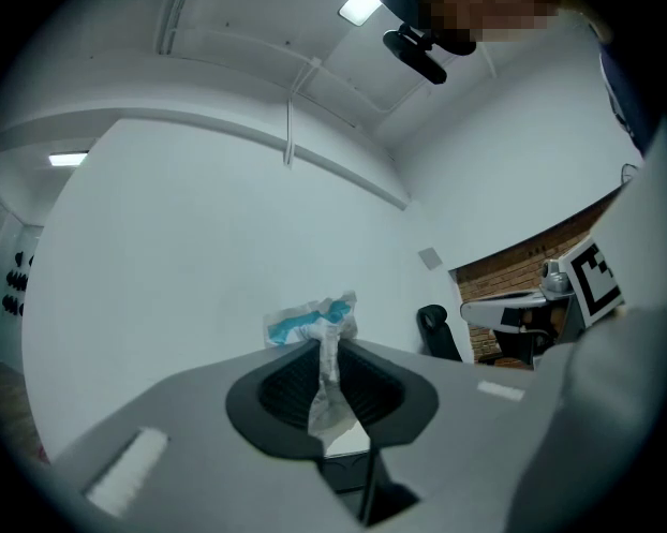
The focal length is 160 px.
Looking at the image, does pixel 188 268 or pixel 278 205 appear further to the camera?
pixel 278 205

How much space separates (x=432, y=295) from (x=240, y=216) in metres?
1.531

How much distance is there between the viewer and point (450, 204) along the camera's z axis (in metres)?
1.310

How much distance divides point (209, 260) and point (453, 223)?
1.783 m

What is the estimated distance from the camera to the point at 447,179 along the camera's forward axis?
133.1 cm

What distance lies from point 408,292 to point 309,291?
76.5 cm

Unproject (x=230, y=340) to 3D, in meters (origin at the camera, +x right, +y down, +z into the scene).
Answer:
(-0.304, 0.221, 0.405)

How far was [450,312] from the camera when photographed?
117.6 centimetres

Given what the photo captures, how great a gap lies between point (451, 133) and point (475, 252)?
54.12 inches

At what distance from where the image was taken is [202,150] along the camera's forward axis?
1.612 feet

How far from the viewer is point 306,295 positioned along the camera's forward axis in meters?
0.608

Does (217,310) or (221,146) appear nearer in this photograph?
(217,310)

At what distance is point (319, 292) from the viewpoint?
2.122 feet

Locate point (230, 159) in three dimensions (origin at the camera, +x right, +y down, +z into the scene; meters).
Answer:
(-0.467, -0.485, 0.569)

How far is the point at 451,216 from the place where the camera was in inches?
51.31

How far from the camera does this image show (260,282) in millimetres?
517

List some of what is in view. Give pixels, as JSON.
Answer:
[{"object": "crinkled white-and-blue plastic packet", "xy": [308, 322]}]
